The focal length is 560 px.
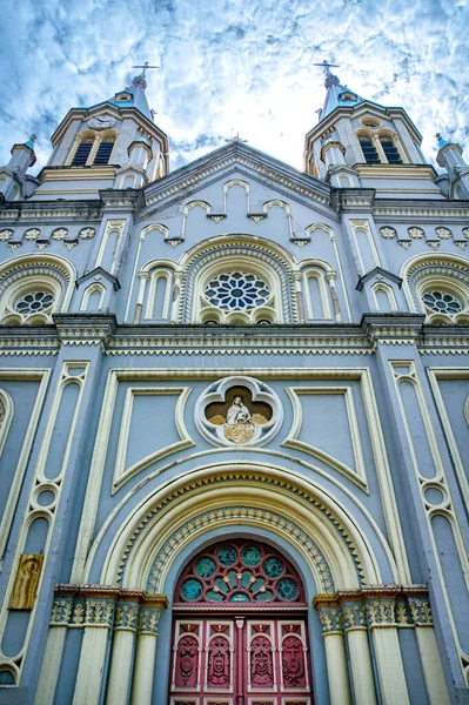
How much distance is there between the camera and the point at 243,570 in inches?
377

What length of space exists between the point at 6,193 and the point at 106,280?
5955 millimetres

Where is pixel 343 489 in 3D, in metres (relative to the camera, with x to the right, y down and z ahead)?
(1.89, 2.37, 9.63)

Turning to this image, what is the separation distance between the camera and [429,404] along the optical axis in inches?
411

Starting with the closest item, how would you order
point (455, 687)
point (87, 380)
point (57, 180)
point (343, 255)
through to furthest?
point (455, 687) < point (87, 380) < point (343, 255) < point (57, 180)

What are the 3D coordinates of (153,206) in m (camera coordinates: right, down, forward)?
(-2.29, -4.13, 15.71)

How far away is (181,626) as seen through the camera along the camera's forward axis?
9070mm

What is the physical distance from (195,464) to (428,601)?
14.2 feet

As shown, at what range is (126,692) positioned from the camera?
788 centimetres

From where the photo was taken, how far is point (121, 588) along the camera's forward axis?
860 cm

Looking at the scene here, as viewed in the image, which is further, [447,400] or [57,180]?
[57,180]

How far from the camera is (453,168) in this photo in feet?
58.5

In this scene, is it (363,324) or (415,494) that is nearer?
(415,494)

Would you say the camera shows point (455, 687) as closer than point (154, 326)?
Yes

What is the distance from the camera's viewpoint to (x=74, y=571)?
8.66 meters

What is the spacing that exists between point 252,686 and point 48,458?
4.94 m

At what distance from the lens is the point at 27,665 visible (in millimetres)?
7633

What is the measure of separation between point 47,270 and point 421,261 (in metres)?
9.50

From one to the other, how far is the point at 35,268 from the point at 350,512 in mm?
9882

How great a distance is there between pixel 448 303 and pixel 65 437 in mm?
9493

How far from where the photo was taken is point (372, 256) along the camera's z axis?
13484 mm

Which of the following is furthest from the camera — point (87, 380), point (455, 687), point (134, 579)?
point (87, 380)

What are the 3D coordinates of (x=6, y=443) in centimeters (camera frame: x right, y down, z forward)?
(-427, 171, 1042)
